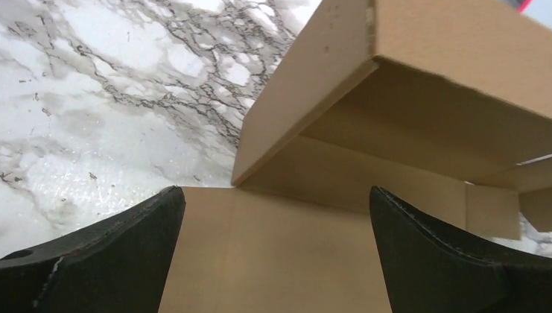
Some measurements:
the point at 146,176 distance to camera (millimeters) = 239
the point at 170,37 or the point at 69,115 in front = point at 69,115
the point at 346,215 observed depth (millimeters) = 290
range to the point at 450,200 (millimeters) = 334
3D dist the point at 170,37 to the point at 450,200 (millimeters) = 316
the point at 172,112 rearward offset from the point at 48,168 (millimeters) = 39
